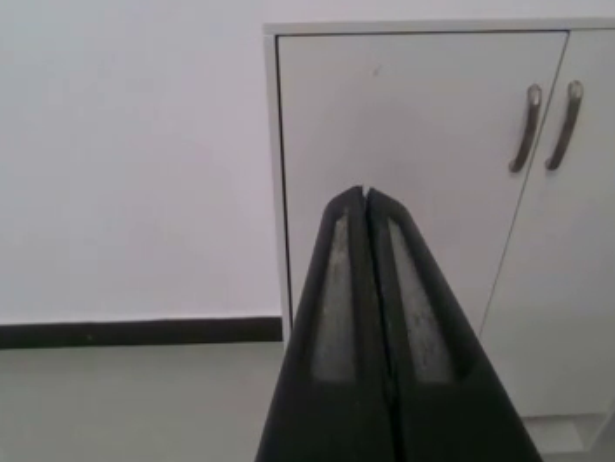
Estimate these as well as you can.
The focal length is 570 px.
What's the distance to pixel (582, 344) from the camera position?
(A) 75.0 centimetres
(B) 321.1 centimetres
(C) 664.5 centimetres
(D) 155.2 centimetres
A
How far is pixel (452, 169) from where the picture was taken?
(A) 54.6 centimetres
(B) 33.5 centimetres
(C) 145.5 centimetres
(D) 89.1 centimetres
A
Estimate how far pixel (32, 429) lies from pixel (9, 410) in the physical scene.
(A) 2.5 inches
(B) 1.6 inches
A
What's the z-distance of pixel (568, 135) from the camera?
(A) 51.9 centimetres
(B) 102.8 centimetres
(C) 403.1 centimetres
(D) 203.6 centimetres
A
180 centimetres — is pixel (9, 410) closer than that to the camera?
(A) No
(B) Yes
B
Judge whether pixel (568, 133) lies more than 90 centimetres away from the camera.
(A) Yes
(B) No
B
